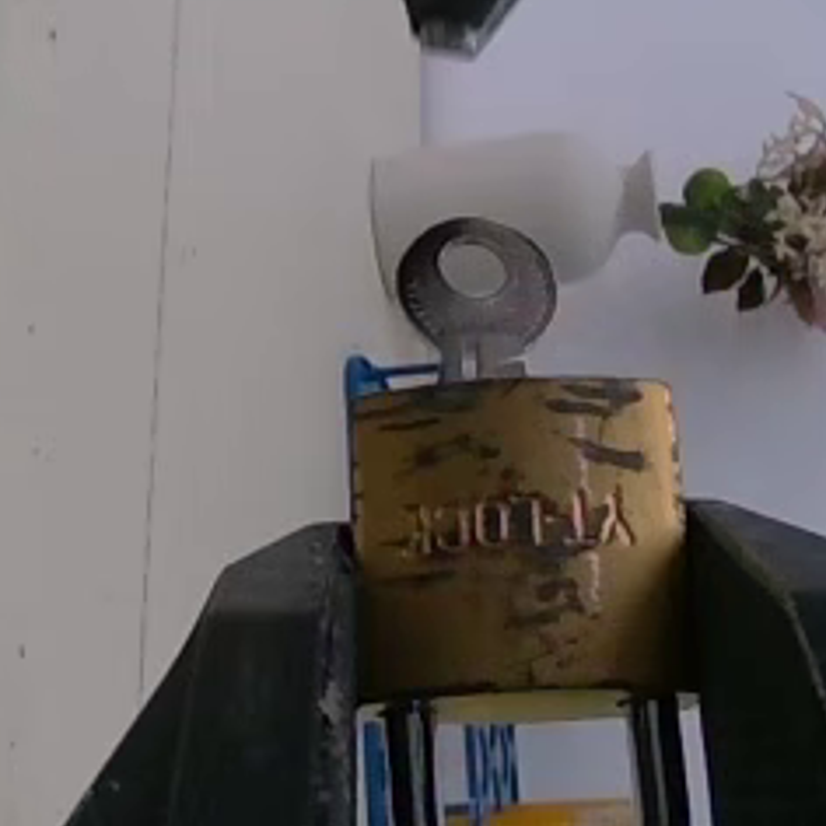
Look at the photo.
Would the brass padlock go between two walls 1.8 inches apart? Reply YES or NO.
YES
